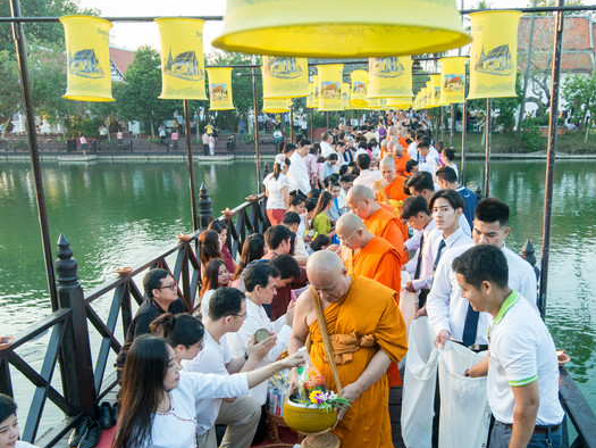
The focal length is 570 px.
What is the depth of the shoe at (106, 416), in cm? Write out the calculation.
Edges: (106, 400), (106, 428)
Actual size parallel to the image plane ≈ 23.3 cm
Size in the image = 428 − 400 = 28 px
Depth = focal length × actual size / size in the image = 570 × 23.3 / 28 = 474.3 cm
